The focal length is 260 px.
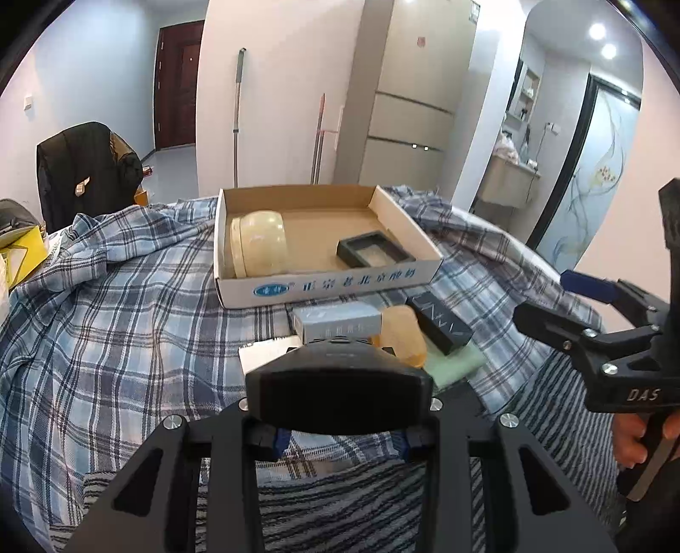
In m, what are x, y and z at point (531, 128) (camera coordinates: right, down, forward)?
(1.927, -1.600, 1.724)

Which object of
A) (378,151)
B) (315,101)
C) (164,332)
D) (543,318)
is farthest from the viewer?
(315,101)

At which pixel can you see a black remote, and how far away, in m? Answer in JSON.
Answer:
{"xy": [340, 391], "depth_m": 0.053}

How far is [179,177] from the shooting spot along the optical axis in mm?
2211

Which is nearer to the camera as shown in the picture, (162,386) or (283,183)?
(162,386)

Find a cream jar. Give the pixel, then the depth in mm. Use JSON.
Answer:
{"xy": [259, 245], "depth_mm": 210}

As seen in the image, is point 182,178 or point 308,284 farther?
point 182,178

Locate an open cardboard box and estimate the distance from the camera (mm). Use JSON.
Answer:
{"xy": [323, 289], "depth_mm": 248}

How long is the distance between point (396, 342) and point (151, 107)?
454.0 centimetres

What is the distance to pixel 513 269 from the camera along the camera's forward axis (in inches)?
13.20

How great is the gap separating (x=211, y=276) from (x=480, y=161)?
190.1 cm

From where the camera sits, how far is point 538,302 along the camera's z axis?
302mm

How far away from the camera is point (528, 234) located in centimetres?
212.0

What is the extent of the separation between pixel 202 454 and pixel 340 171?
67.95 inches

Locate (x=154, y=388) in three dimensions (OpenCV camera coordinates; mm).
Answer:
(-146, 79, 155)

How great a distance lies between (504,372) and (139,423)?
0.331 m

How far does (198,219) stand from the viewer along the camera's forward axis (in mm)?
330

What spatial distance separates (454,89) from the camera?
102.8cm

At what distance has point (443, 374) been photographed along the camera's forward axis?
0.660 ft

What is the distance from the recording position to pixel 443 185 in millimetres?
1707

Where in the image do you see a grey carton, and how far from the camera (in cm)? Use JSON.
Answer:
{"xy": [338, 321], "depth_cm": 19.5}
